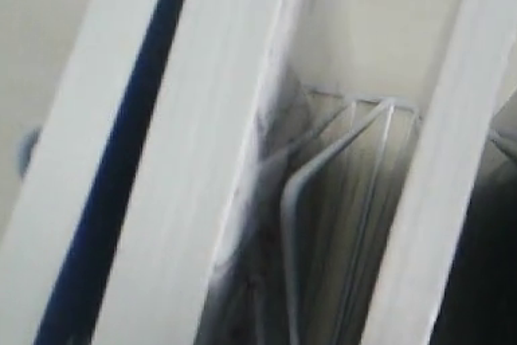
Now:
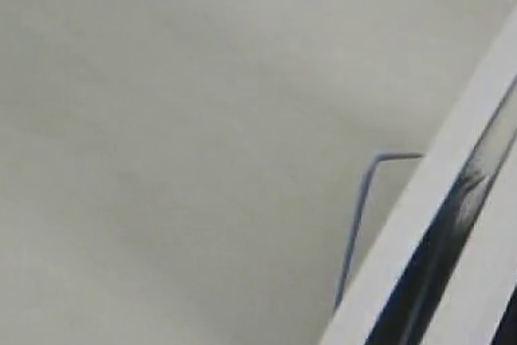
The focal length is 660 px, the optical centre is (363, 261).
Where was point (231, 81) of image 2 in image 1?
out of view
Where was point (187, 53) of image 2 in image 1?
out of view
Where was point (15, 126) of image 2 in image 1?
out of view
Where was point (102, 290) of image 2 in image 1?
out of view
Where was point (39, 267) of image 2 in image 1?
out of view
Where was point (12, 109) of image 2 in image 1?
out of view
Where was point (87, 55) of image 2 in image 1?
out of view
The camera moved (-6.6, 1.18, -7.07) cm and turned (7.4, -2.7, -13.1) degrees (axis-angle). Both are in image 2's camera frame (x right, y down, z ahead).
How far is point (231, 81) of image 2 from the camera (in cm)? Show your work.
Same point in image 1: out of view, so can't triangulate
Depth by eye ≈ 43.9 cm
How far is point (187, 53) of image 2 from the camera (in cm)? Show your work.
Same point in image 1: out of view, so can't triangulate
Depth by eye ≈ 44.6 cm
